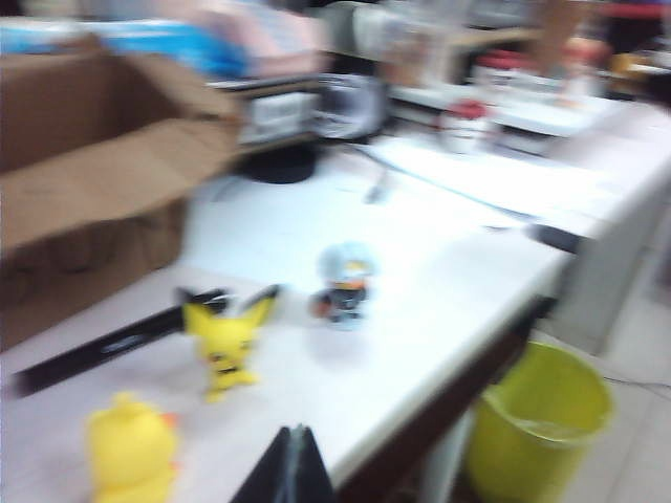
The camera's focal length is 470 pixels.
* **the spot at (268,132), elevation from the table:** 2.1 inches.
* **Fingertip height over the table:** 5.8 inches.
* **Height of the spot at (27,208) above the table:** 4.6 inches.
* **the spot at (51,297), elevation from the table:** 1.0 inches.
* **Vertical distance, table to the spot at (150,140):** 5.1 inches.
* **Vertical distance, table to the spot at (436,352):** 0.0 inches.
